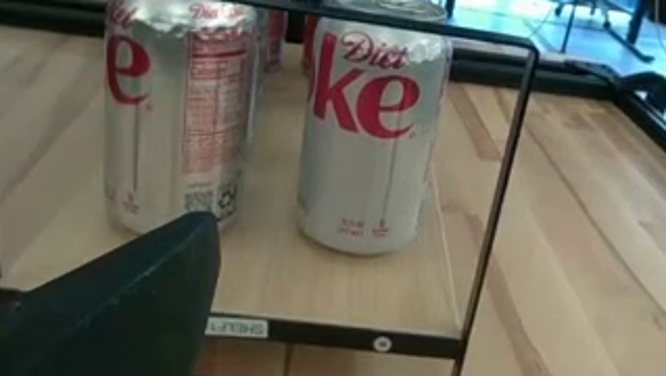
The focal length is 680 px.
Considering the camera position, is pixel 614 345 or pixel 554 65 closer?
pixel 614 345

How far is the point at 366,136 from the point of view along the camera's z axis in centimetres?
31.4

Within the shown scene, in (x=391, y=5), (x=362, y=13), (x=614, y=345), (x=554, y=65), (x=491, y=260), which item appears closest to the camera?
(x=362, y=13)

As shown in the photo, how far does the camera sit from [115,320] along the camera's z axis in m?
0.082

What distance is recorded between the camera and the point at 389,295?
32.3 centimetres

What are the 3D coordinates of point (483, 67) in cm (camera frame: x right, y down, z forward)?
(19.3, -15.3, 84.7)

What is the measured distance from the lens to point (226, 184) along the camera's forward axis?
1.110 ft

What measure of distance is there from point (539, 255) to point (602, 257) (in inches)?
2.01

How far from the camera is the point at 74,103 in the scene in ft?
1.786

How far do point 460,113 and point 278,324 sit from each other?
1.549 feet

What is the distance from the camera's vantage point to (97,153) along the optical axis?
48.3cm

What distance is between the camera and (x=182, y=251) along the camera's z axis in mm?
97

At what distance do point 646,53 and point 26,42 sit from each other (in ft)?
13.882

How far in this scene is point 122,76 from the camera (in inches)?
11.84

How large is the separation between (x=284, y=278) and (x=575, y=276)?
220 millimetres

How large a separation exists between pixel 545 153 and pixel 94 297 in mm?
619

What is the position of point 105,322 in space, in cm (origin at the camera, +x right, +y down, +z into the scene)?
(-2.5, 1.5, 8.1)

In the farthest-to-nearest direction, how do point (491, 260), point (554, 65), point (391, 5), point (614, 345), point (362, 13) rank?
1. point (554, 65)
2. point (491, 260)
3. point (614, 345)
4. point (391, 5)
5. point (362, 13)

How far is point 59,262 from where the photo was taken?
0.313 m

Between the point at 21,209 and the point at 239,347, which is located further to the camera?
the point at 21,209

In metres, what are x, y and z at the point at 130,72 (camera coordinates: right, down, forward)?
(-0.085, -0.050, 0.298)

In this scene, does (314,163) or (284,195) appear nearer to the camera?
(314,163)

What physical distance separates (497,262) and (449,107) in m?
0.314
